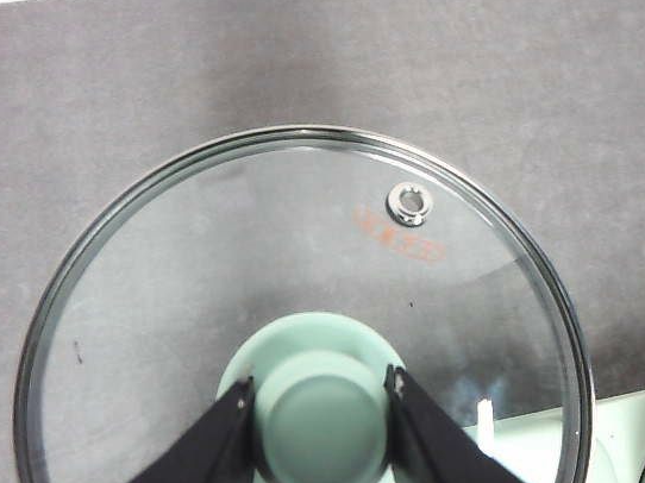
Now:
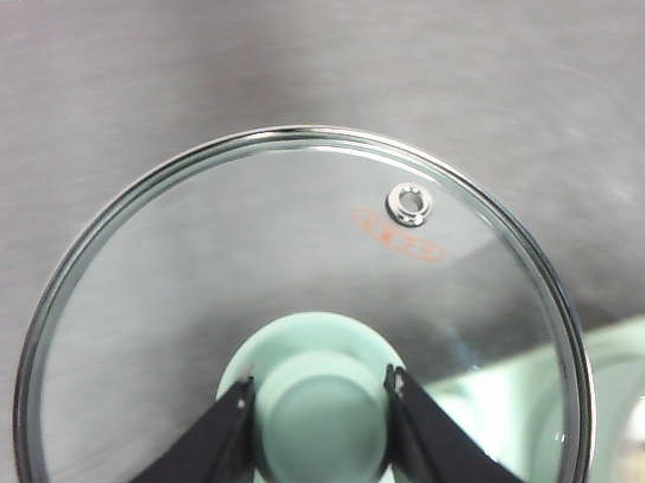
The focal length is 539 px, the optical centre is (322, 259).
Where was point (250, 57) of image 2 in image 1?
[368, 66]
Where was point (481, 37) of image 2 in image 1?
[598, 65]
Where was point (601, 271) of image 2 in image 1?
out of view
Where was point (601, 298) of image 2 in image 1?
out of view
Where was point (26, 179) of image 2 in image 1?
[148, 166]
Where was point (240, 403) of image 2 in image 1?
on the gripper
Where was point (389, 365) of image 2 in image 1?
on the gripper
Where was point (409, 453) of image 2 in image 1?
on the gripper
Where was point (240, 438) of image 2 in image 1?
on the gripper
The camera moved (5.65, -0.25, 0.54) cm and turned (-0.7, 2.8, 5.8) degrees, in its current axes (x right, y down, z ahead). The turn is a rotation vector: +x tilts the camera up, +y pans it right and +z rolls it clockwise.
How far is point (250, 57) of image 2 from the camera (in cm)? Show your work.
Match in image 1: (368, 66)
Lens distortion: small
Without the rotation = (368, 66) rotated by (0.7, -2.8, -5.8) degrees = (322, 57)
Shift in x = 322 - 250 = 72 px
Pixels from centre = 322 - 322 = 0 px
Depth = (focal length * move right - pixels from centre * move ahead) / shift = (539 * 5.65 - 0 * 0.54) / 72 = (3045.35 - 0) / 72 = 3045.35 / 72 = 42.3 cm
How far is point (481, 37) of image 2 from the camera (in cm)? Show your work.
Match in image 1: (598, 65)
Lens distortion: small
Without the rotation = (598, 65) rotated by (0.7, -2.8, -5.8) degrees = (546, 37)
Shift in x = 546 - 481 = 65 px
Pixels from centre = 546 - 322 = 224 px
Depth = (focal length * move right - pixels from centre * move ahead) / shift = (539 * 5.65 - 224 * 0.54) / 65 = (3045.35 - 120.96) / 65 = 2924.39 / 65 = 45.0 cm
